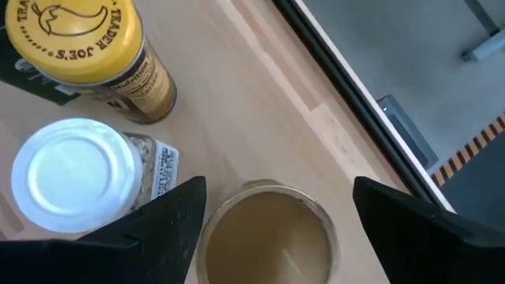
<question>what's the side-to-side gap from the fingers to the tan-lidded jar @ (77, 38)
Options: 8.3 cm to the right | 8.3 cm to the left</question>
<answer>8.3 cm to the left</answer>
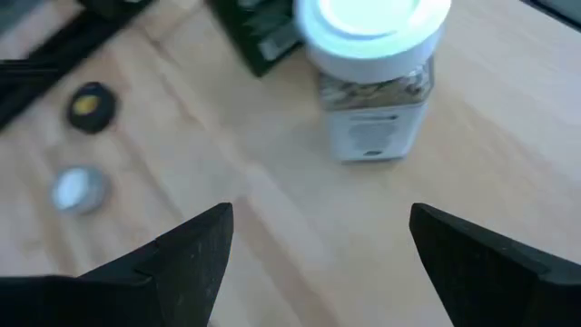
<question>what's the side-to-side gap from the fingers to the white-capped spice bottle @ (372, 37)</question>
<answer>1.1 cm to the right</answer>
